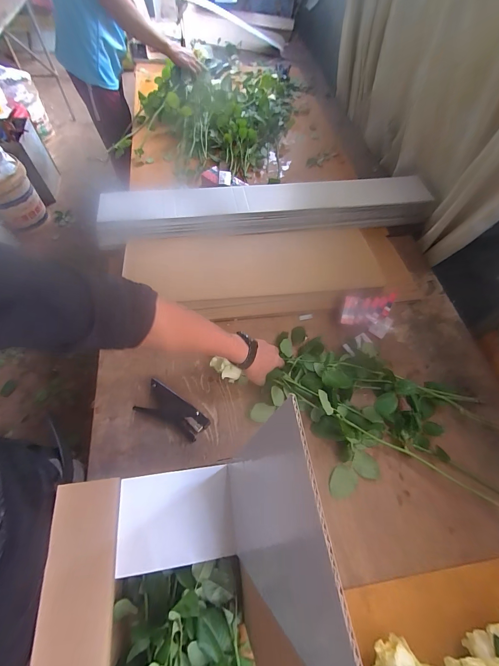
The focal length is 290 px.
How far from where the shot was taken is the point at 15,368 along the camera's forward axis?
4.400 feet

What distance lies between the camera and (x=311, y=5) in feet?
5.04

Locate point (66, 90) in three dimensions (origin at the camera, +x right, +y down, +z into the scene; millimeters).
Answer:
(-1249, -1663, 1907)

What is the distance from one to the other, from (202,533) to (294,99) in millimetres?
1619

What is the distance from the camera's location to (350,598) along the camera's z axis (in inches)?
20.19

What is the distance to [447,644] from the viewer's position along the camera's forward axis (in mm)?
476

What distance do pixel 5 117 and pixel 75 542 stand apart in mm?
2091

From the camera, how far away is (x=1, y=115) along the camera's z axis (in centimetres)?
147.1

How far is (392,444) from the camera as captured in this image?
1.979 feet

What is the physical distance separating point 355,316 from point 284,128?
0.89 metres

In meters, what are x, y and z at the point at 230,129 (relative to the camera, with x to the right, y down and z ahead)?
(-0.068, -0.722, 0.998)

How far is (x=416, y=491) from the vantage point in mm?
581

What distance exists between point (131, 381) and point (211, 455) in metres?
0.23

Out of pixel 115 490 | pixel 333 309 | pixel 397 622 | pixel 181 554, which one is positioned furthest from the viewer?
pixel 333 309

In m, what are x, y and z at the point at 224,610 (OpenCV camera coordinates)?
(-0.036, 0.382, 0.429)

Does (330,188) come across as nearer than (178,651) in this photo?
No

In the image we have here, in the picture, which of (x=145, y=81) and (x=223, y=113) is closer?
(x=223, y=113)

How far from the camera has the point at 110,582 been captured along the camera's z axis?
1.177 ft

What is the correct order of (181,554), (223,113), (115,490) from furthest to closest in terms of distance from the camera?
(223,113) > (181,554) > (115,490)

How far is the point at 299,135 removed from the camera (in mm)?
1139

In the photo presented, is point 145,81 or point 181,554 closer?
point 181,554

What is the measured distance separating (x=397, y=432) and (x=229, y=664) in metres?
0.44

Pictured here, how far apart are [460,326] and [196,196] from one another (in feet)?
2.60
